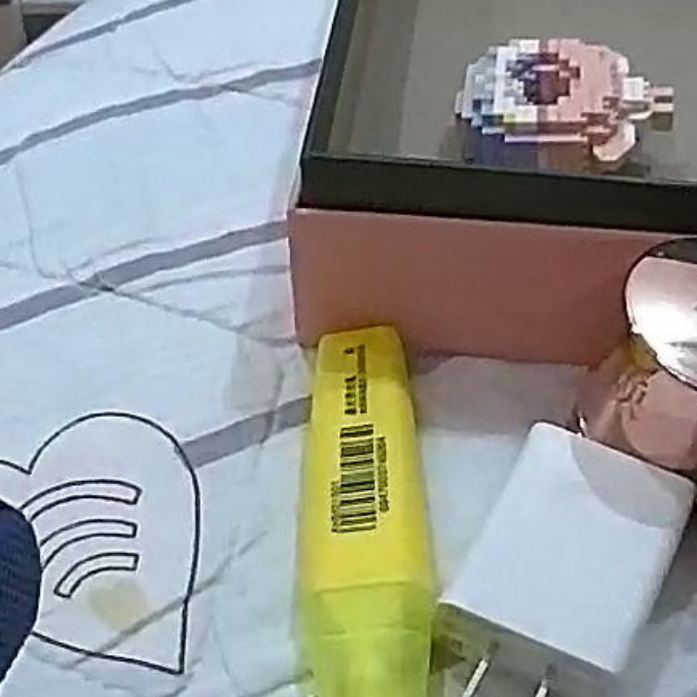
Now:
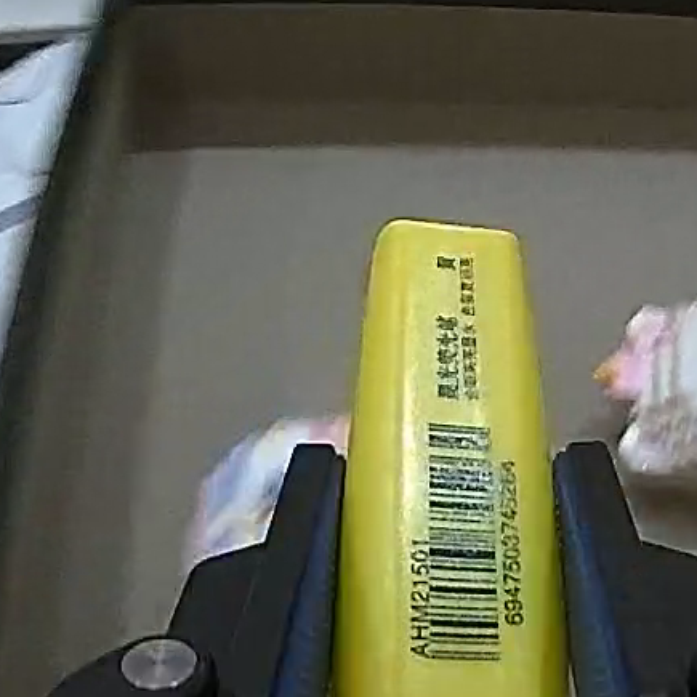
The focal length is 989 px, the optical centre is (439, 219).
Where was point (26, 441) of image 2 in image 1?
[348, 23]
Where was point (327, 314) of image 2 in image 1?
[526, 36]
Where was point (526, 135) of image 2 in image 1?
out of view
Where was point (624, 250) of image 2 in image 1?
out of view
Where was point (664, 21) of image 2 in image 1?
out of view
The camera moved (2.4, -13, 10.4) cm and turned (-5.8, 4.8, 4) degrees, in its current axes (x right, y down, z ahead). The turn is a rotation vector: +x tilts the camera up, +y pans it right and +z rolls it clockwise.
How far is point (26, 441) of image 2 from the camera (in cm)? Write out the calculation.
In image 1: (348, 23)
Lens distortion: too large to triangulate
Depth by eye ≈ 18.0 cm
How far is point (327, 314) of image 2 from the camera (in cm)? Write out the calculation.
In image 1: (526, 36)
Lens distortion: small
Without the rotation = (526, 36) rotated by (5.8, -4.8, -4) degrees = (427, -72)
Shift in y = -72 − 314 = -386 px
Pixels from centre = -72 − 219 = -291 px
Depth = (focal length × move down − pixels from centre × move ahead) / shift = (989 × (-13) − (-291) × 10.4) / (-386) = (-12857 − (-3026.4)) / (-386) = -9830.6 / (-386) = 25.5 cm
